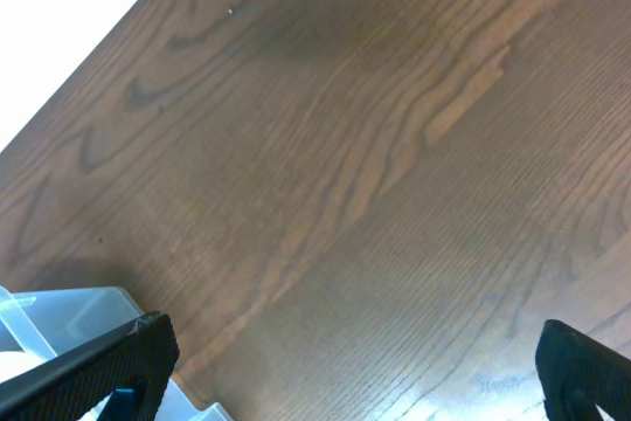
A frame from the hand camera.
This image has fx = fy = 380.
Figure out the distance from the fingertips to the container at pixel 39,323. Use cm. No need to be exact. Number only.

34

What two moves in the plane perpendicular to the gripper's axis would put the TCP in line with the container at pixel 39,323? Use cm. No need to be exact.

left 26, then down 14

